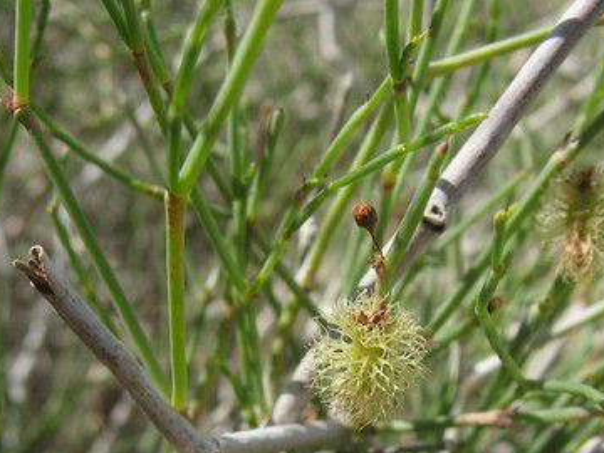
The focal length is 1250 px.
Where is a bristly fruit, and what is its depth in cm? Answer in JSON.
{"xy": [366, 359], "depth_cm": 12.7}
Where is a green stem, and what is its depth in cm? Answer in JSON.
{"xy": [177, 299], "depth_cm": 12.0}
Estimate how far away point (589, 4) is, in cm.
12.5
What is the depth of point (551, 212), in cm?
14.6
